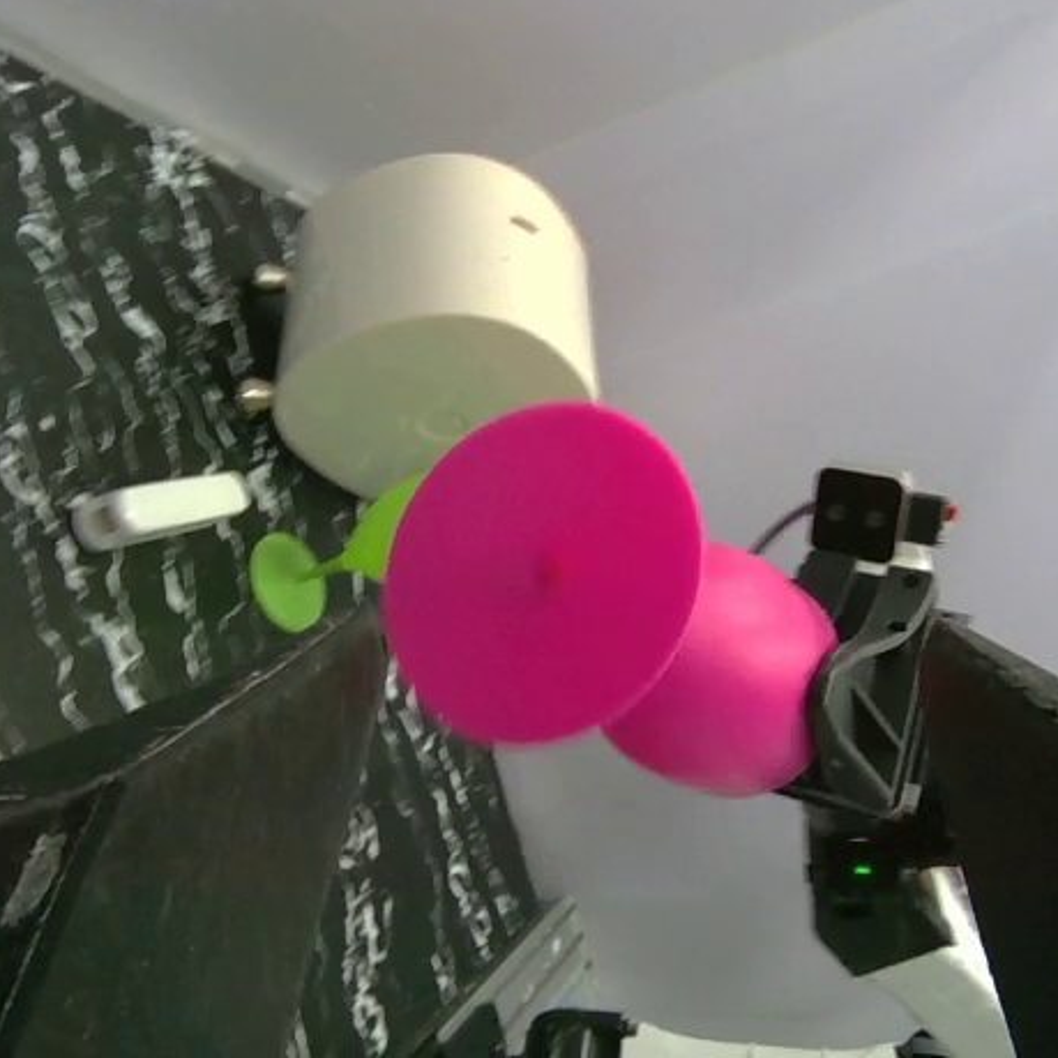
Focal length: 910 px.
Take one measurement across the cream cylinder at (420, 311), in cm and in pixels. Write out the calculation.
Physical size ≈ 26.0 cm
Opposite edges: (277, 376), (580, 240)
Size in the image = √((580 − 277)² + (376 − 240)²) = 332 px
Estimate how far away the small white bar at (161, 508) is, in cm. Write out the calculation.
Physical size ≈ 10.8 cm
Opposite edges: (73, 530), (248, 488)
Size in the image = √((248 − 73)² + (530 − 488)²) = 180 px
Depth = focal length × physical size ÷ size in the image = 910 × 10.8 ÷ 180 = 54.6 cm
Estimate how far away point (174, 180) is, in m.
0.68
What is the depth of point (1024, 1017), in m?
0.10
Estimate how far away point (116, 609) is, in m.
0.51
